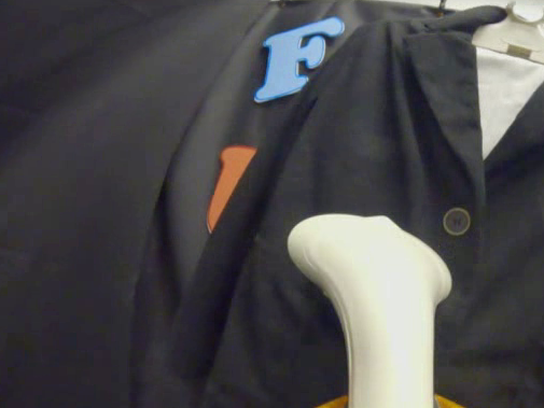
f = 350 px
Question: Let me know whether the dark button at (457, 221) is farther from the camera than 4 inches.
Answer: Yes

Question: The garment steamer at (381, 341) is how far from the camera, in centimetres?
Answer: Approx. 11.4 centimetres

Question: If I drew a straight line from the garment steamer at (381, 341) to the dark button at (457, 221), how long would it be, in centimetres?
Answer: Approx. 16.0 centimetres

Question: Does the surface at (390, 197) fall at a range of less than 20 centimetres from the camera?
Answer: No

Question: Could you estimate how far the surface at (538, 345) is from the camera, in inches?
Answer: Approx. 6.8 inches

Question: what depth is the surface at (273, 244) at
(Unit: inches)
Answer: Approx. 11.5 inches

